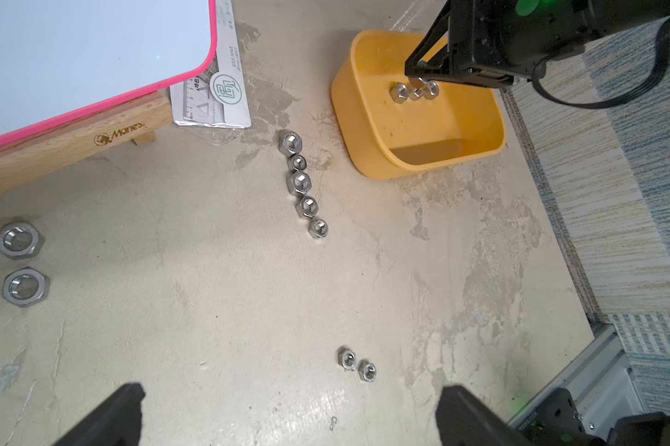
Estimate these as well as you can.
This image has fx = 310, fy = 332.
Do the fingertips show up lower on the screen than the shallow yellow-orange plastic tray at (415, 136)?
Yes

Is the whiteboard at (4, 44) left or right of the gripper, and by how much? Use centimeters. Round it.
Left 16 cm

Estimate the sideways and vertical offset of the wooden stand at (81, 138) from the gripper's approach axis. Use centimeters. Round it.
Left 14 cm, then up 4 cm

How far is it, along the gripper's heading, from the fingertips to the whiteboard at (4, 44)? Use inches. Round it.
5 in

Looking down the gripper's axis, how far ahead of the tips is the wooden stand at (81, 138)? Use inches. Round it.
6 in

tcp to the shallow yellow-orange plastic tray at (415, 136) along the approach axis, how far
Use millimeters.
378 mm

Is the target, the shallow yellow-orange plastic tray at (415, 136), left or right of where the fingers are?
Right

